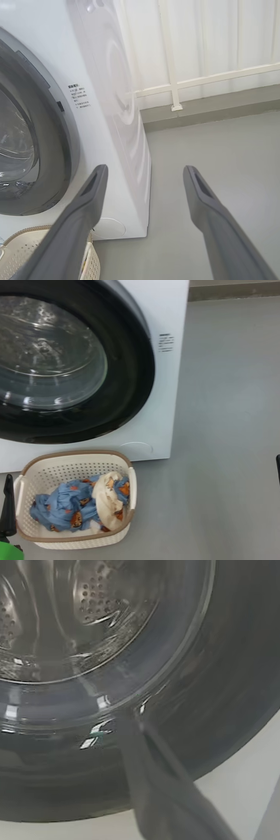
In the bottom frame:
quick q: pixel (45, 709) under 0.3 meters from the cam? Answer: nope
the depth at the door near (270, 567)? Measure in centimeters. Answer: 36 centimeters
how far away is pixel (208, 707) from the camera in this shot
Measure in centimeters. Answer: 42 centimeters
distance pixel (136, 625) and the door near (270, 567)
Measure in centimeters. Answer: 14 centimeters
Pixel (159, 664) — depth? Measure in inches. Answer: 17 inches
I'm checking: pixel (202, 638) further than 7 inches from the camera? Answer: yep
